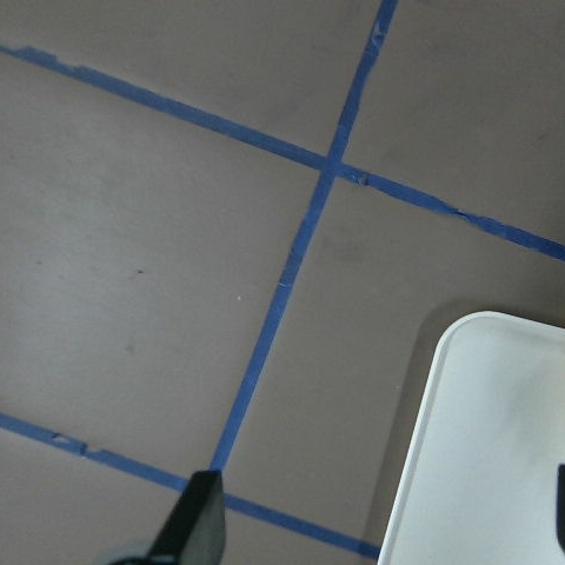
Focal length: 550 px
Prompt: Which way, and how far, should the hand shift sideways to be centered on the plate seen at (499, 420)?
Response: right by 0.092 meters

Prompt: Along the approach direction, how far must the gripper still advance to reach the plate seen at (499, 420)?
Response: about 0.209 meters

